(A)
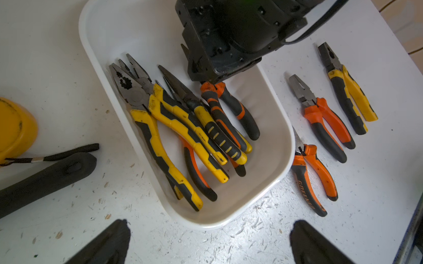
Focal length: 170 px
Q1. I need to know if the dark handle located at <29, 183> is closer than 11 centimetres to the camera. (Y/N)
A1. N

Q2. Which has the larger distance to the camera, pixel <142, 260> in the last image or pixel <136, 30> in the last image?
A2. pixel <136, 30> in the last image

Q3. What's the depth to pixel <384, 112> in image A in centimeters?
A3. 35.8

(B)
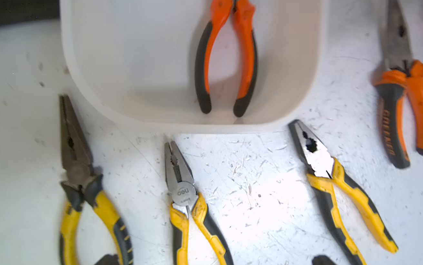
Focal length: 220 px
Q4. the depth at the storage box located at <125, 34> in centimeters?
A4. 19.1

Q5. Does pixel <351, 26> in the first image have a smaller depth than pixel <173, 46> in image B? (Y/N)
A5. N

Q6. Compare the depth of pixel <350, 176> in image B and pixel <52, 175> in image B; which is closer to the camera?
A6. pixel <52, 175> in image B

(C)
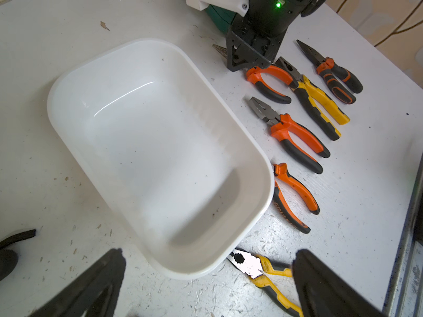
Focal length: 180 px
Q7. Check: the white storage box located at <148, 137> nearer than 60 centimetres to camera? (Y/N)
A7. Y

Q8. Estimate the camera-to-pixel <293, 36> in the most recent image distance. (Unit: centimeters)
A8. 37.7

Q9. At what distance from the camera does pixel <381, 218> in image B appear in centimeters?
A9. 23.5

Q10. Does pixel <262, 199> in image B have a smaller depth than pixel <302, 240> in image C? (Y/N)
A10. Y

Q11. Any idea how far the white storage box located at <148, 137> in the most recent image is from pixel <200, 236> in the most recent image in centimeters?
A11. 14.6

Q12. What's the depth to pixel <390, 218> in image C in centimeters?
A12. 31.4

